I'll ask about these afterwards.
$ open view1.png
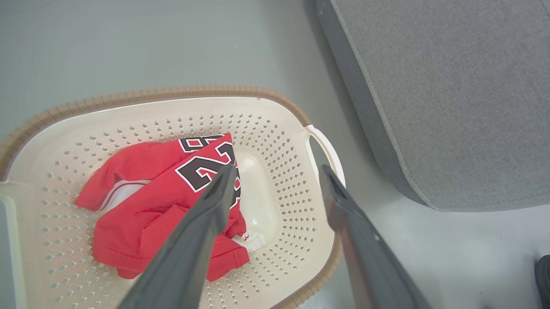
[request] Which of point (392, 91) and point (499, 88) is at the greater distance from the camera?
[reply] Point (392, 91).
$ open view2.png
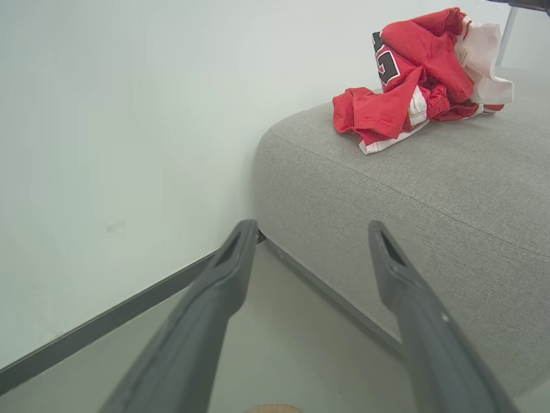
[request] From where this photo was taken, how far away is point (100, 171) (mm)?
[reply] About 447 millimetres.
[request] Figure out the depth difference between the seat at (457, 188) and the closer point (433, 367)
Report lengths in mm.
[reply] About 253 millimetres.
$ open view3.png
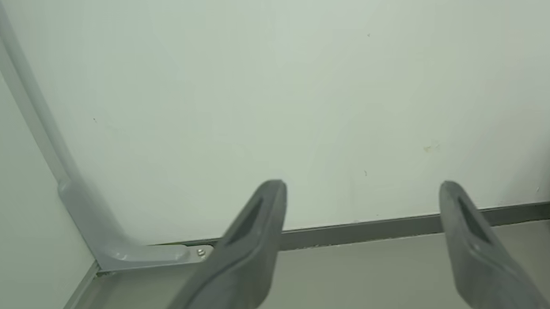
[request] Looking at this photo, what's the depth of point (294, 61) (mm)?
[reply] About 627 millimetres.
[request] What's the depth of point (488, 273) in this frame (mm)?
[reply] About 73 millimetres.
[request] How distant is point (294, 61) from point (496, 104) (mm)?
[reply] About 366 millimetres.
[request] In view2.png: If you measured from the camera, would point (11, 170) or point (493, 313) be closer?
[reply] Point (493, 313).
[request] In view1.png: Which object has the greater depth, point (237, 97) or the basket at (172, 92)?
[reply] Point (237, 97).
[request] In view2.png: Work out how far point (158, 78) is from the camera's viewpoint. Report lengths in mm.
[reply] About 443 millimetres.
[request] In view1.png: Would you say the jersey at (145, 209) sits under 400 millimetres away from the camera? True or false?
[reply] True.
